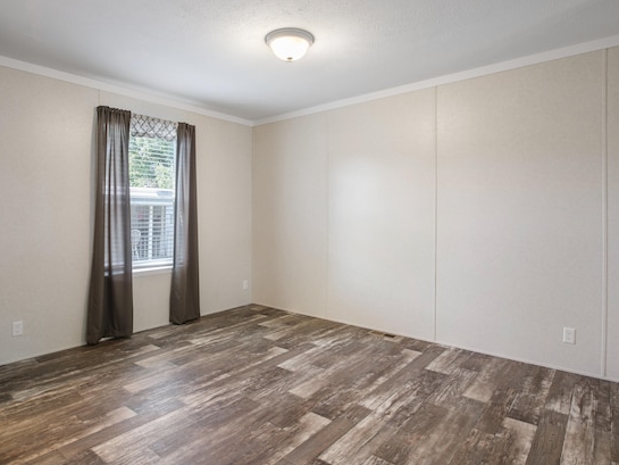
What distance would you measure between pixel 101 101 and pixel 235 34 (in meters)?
1.81

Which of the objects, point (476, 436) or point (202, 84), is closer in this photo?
point (476, 436)

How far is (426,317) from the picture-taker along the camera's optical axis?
3.97 meters

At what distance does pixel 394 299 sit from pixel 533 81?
237 cm

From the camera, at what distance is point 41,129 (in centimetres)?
335

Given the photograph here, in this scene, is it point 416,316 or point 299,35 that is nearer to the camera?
point 299,35

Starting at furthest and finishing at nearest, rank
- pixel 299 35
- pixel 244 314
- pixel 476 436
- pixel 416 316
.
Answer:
pixel 244 314 > pixel 416 316 > pixel 299 35 > pixel 476 436

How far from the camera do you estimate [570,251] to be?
3194 millimetres

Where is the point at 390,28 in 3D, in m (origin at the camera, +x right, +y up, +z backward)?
(0.57, 1.45, -2.77)

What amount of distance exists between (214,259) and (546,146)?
12.4ft

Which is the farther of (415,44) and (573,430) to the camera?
(415,44)

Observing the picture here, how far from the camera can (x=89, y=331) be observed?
12.0ft

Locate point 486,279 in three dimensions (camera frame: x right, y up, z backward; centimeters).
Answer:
(161, -43, -360)

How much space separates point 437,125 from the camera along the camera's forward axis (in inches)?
151

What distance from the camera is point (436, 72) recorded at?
3658 mm

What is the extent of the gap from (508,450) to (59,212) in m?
3.91

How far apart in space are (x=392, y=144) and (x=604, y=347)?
2.52m

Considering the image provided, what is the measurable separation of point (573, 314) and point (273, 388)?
2464mm

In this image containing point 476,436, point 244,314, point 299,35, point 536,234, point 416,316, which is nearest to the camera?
point 476,436

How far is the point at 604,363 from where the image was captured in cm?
309

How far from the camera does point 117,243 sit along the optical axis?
384 centimetres

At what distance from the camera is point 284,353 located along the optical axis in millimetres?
3611

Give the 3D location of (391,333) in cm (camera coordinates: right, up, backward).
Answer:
(87, -109, -419)
